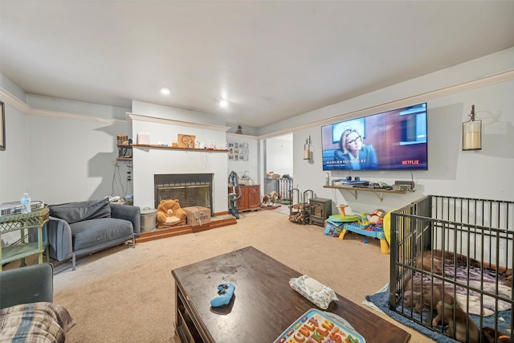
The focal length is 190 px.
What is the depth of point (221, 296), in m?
1.141
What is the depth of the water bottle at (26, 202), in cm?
219.5
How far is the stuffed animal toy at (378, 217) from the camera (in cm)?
324.7
